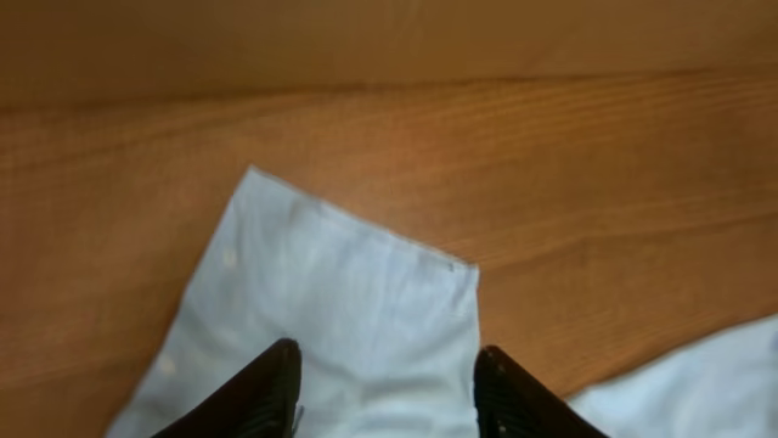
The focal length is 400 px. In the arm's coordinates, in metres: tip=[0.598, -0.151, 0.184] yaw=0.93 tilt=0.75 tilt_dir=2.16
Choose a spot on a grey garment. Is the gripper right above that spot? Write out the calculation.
Grey garment: pixel (309, 278)
Where the gripper would land: (310, 331)
Gap right in the picture ≈ -0.002 m
Gap up in the picture ≈ 0.035 m
Picture right, in the arm's axes = (cos(yaw), sin(yaw)) = (cos(0.93), sin(0.93)) = (0.598, 0.802)
Picture up, in the arm's axes = (-sin(yaw), cos(yaw)) = (-0.802, 0.598)
Move = gap right × picture right + gap up × picture up = -0.002 × (0.598, 0.802) + 0.035 × (-0.802, 0.598) = (-0.029, 0.019) m
New position = tip + move = (0.598, -0.151) + (-0.029, 0.019) = (0.569, -0.132) m
Length of the move = √((-0.029)² + 0.019²) = 0.035 m
Lined up (within 0.02 m)? 0.035 ≥ 0.02, so no
